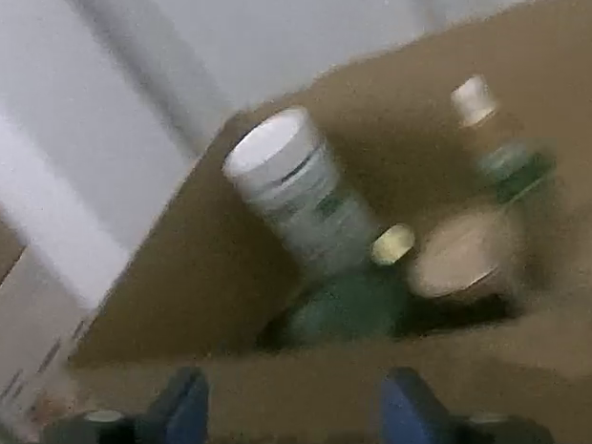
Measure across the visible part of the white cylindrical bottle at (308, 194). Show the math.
Real span ≈ 5.1 cm
Edge pixels: (267, 222), (340, 175)
Apparent span = √((340 - 267)² + (222 - 175)²) = 87 px
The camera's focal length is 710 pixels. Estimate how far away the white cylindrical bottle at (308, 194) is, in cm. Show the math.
Depth = focal length × real span / apparent span = 710 × 5.1 / 87 = 41.6 cm
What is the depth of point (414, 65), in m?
0.401
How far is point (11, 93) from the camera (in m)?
1.122
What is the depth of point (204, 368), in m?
0.277
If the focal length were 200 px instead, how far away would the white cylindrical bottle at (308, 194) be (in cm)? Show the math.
Depth = focal length × real span / apparent span = 200 × 5.1 / 87 = 11.7 cm
